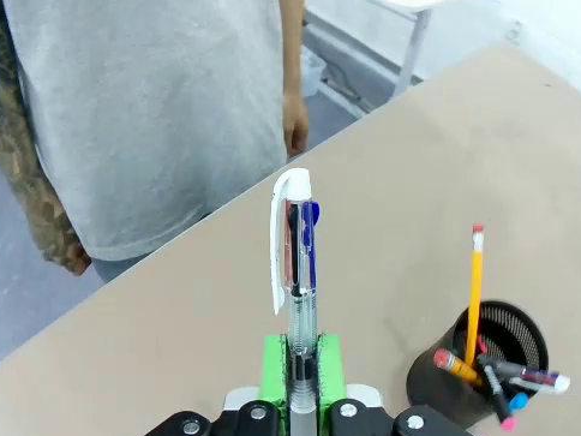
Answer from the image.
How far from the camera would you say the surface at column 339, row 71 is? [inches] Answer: 82.4
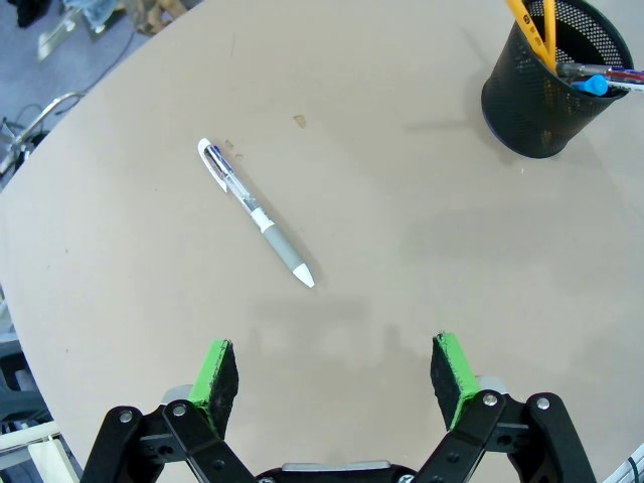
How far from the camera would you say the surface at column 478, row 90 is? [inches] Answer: 9.8
